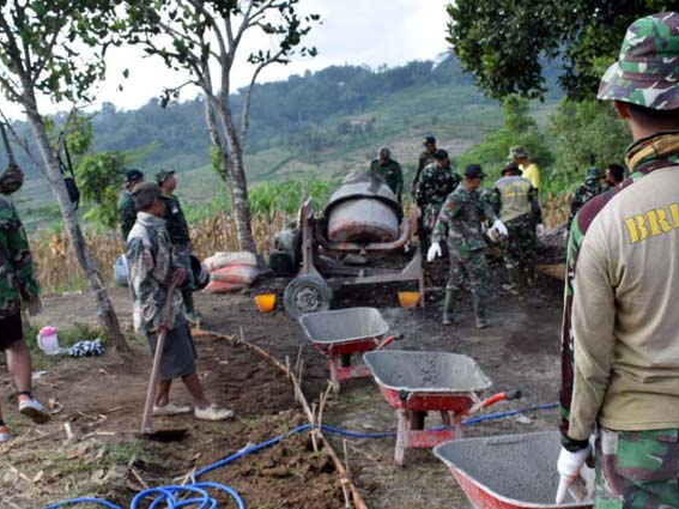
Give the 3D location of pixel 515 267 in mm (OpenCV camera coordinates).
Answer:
(2335, 174, 9061)

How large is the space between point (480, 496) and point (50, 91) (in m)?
5.40

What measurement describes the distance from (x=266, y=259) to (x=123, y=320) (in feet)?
11.8

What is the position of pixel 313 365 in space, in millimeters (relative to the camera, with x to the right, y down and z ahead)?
(-256, 1081, 6628)

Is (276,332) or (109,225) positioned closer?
(276,332)

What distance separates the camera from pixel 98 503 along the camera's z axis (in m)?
3.73

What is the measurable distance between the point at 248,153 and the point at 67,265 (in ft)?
155

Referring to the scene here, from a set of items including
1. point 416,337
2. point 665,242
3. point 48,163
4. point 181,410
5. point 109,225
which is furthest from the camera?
point 109,225

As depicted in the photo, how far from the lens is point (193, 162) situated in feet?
185

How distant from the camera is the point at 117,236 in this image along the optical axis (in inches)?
550

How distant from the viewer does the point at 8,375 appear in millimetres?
6047

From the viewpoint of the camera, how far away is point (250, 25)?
1021cm

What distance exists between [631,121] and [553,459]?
158cm

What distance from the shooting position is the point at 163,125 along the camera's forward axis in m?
67.4

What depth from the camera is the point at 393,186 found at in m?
10.8

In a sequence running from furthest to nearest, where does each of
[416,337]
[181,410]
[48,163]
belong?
[416,337], [48,163], [181,410]

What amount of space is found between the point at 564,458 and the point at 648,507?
0.27 m

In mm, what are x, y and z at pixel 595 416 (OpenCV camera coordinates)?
(757, 478, 2020)

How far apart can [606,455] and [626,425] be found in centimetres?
13

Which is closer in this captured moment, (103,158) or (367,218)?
(367,218)

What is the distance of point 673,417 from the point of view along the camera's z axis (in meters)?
1.89

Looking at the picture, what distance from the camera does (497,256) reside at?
940cm
